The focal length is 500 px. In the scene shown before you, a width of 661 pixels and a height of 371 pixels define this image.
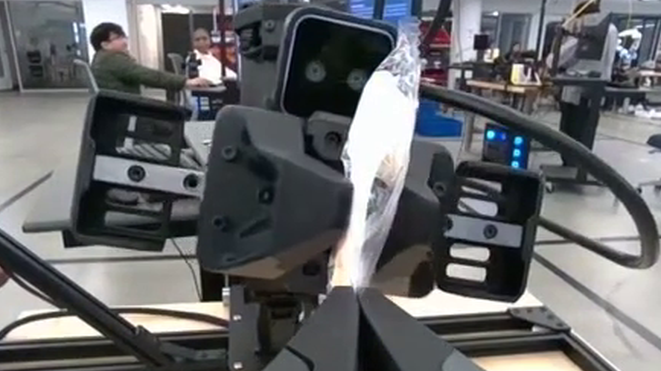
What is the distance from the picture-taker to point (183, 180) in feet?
0.61

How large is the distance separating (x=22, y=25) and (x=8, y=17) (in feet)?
0.45

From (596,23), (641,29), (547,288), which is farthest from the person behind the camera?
(641,29)

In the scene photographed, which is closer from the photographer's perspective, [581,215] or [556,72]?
[581,215]

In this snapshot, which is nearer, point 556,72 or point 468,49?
point 556,72

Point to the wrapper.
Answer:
(376, 152)

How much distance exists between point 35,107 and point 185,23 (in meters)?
1.85

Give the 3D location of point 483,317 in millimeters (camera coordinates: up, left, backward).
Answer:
(-183, -211, -681)

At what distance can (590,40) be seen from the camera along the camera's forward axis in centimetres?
439.6

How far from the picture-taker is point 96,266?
9.200 feet

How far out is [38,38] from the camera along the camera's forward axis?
16.412 feet

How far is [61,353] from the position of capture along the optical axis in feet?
1.85

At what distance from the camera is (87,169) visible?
0.18m

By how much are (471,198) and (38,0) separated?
5844 millimetres

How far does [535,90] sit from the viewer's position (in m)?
5.00

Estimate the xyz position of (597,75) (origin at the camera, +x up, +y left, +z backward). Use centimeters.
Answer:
(93.1, -227.3, -437.9)

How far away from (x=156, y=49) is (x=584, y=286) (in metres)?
4.31

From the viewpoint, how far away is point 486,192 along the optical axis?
0.22m
